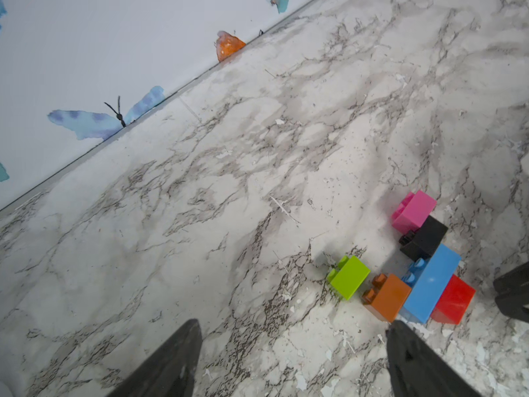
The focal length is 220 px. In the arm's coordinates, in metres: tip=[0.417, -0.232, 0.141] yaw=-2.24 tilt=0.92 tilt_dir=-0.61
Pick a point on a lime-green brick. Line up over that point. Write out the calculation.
Lime-green brick: pixel (345, 277)
Spot straight below the gripper: (302, 323)
Error right in the picture ≈ 0.039 m
Error up in the picture ≈ 0.033 m
Picture right, in the arm's axes = (cos(yaw), sin(yaw)) = (cos(-2.24), sin(-2.24)) = (-0.620, -0.784)
Picture up, in the arm's axes = (-sin(yaw), cos(yaw)) = (0.784, -0.620)
Move = error right × picture right + error up × picture up = 0.039 × (-0.620, -0.784) + 0.033 × (0.784, -0.620) = (0.002, -0.051) m
Target = tip + move = (0.417, -0.232) + (0.002, -0.051) = (0.419, -0.283) m
Length of the move = √(0.002² + (-0.051)²) = 0.051 m
Already lined up (within 0.02 m)? 0.051 ≥ 0.02, so no
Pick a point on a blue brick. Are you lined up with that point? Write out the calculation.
Blue brick: pixel (428, 275)
Spot straight below the gripper: (302, 323)
Error right in the picture ≈ 0.109 m
Error up in the picture ≈ 0.034 m
Picture right, in the arm's axes = (cos(yaw), sin(yaw)) = (cos(-2.24), sin(-2.24)) = (-0.620, -0.784)
Picture up, in the arm's axes = (-sin(yaw), cos(yaw)) = (0.784, -0.620)
Move = error right × picture right + error up × picture up = 0.109 × (-0.620, -0.784) + 0.034 × (0.784, -0.620) = (-0.041, -0.107) m
Target = tip + move = (0.417, -0.232) + (-0.041, -0.107) = (0.376, -0.339) m
Length of the move = √((-0.041)² + (-0.107)²) = 0.115 m
Lined up (within 0.02 m)? 0.115 ≥ 0.02, so no
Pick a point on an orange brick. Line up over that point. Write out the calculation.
Orange brick: pixel (385, 298)
Spot straight below the gripper: (302, 323)
Error right in the picture ≈ 0.070 m
Error up in the picture ≈ 0.017 m
Picture right, in the arm's axes = (cos(yaw), sin(yaw)) = (cos(-2.24), sin(-2.24)) = (-0.620, -0.784)
Picture up, in the arm's axes = (-sin(yaw), cos(yaw)) = (0.784, -0.620)
Move = error right × picture right + error up × picture up = 0.070 × (-0.620, -0.784) + 0.017 × (0.784, -0.620) = (-0.030, -0.065) m
Target = tip + move = (0.417, -0.232) + (-0.030, -0.065) = (0.387, -0.297) m
Length of the move = √((-0.030)² + (-0.065)²) = 0.072 m
Already lined up (within 0.02 m)? 0.072 ≥ 0.02, so no
